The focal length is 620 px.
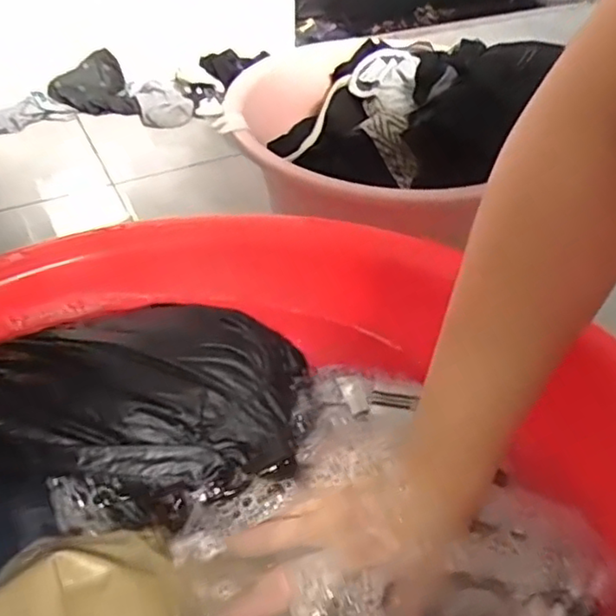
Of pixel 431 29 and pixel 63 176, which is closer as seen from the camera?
pixel 63 176

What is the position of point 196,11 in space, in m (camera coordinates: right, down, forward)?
(-0.175, -0.464, 0.963)

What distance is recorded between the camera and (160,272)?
42.2 centimetres

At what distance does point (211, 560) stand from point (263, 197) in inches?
22.69

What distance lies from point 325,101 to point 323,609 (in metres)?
0.572

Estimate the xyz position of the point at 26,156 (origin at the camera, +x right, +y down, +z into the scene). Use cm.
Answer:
(-36.7, -19.8, 81.0)

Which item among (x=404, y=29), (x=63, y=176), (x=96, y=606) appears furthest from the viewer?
(x=404, y=29)

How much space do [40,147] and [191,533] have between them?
2.172 feet

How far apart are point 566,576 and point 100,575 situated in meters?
0.232

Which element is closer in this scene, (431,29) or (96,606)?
(96,606)

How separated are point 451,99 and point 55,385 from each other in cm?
42.0

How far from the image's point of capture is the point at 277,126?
0.709m

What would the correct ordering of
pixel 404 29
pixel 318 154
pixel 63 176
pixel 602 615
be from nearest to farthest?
pixel 602 615, pixel 318 154, pixel 63 176, pixel 404 29

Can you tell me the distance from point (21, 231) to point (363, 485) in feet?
1.770

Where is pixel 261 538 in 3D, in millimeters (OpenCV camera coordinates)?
(-24, 119, 320)

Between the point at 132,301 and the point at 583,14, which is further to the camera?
the point at 583,14

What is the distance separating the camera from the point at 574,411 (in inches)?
13.79

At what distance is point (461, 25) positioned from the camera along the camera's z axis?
1.152m

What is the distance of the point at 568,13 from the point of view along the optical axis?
47.63 inches

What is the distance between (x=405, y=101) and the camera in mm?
648

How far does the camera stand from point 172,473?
32.3cm

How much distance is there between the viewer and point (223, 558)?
0.320m

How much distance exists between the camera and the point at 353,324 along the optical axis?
0.438m
